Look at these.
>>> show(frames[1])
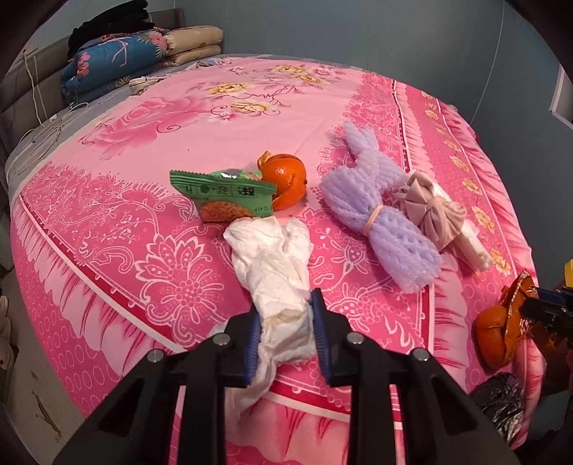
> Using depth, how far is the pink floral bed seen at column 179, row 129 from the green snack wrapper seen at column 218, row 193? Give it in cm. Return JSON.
{"value_cm": 26.3}
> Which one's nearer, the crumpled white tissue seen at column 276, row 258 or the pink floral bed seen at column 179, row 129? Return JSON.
{"value": "crumpled white tissue"}
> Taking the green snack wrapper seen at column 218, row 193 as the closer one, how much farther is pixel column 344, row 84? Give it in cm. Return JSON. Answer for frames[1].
{"value_cm": 39.6}
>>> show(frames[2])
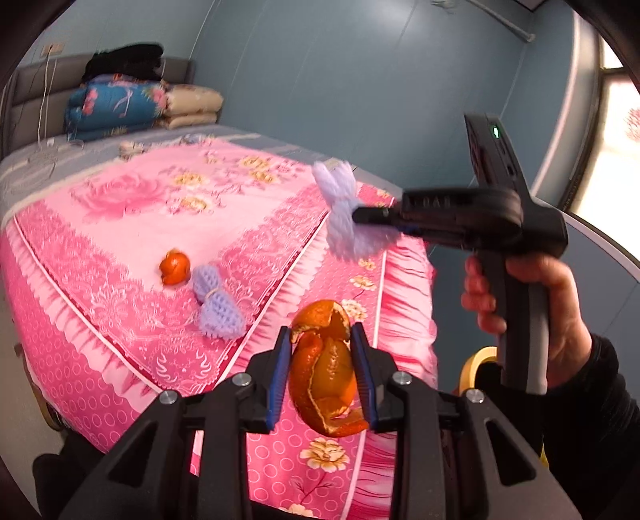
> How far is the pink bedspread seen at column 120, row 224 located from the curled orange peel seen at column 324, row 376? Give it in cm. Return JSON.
{"value_cm": 53.9}
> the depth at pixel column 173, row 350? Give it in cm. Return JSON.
{"value_cm": 25.4}
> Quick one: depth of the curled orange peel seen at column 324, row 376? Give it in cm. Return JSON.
{"value_cm": 11.0}
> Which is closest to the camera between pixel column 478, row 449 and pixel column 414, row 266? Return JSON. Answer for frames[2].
{"value": "pixel column 478, row 449"}
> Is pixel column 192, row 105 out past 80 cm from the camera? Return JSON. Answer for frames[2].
{"value": true}
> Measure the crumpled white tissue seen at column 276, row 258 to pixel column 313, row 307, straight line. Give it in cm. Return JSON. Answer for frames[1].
{"value_cm": 4.1}
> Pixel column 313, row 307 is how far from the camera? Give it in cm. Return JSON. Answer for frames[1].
{"value_cm": 10.8}
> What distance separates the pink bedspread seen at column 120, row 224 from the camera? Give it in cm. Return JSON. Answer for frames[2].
{"value_cm": 39.4}
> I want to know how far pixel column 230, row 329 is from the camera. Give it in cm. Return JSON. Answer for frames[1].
{"value_cm": 8.9}
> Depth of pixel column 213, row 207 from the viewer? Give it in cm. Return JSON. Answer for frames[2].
{"value_cm": 56.8}
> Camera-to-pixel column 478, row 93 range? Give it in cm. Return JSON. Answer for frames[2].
{"value_cm": 109.5}
